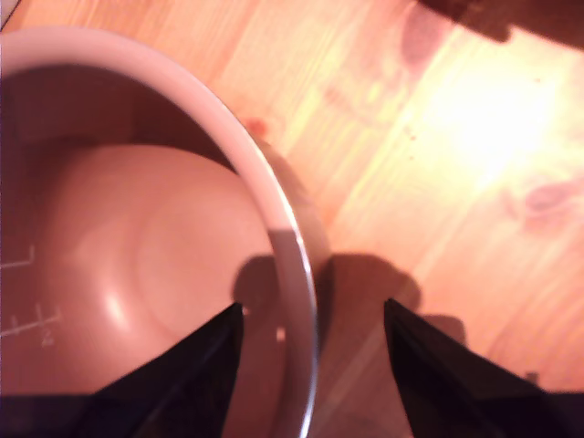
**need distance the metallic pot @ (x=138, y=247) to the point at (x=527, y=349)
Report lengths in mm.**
About 192 millimetres

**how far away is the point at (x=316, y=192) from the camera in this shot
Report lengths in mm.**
About 199 millimetres

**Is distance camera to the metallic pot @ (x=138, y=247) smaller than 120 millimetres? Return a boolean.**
False

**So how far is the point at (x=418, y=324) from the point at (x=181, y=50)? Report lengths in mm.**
About 174 millimetres

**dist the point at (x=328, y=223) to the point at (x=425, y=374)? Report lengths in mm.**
About 110 millimetres

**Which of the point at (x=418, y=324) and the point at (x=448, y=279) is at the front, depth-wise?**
The point at (x=418, y=324)

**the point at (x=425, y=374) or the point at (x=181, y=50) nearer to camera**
The point at (x=425, y=374)

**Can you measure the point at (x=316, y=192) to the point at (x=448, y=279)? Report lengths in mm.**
About 73 millimetres

